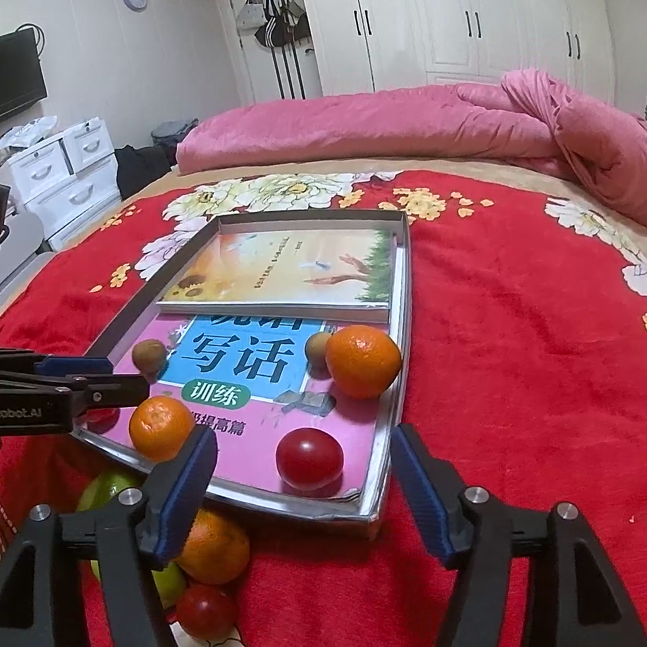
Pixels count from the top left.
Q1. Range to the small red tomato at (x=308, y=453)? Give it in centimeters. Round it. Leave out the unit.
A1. 14

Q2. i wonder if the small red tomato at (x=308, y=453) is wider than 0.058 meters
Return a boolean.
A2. False

